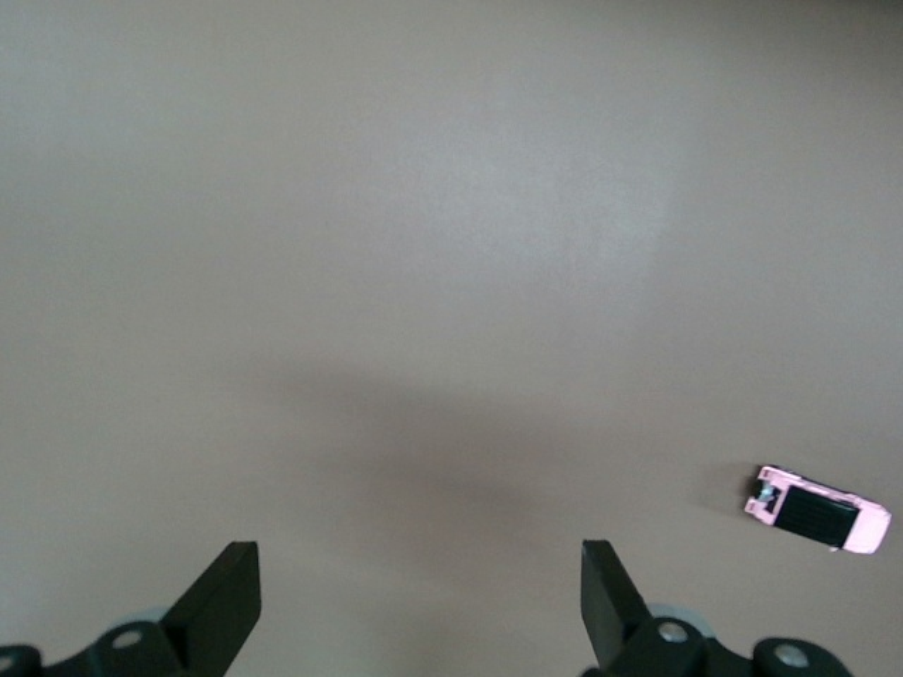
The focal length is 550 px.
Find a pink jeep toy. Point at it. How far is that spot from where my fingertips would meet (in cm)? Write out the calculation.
Where the fingertips would meet: pixel (421, 551), depth ≈ 16.4 cm
Pink jeep toy: pixel (820, 509), depth ≈ 50.7 cm
Ahead = object depth - fingertip depth = 50.7 - 16.4 = 34.3 cm
Right of the fingertips ≈ 35.1 cm
Down from the fingertips ≈ 9.2 cm
Distance = √(ahead² + right² + down²) = √(34.3² + 35.1² + 9.2²) = 49.9 cm
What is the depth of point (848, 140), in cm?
49.4
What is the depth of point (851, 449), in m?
0.526
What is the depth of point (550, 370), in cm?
53.7
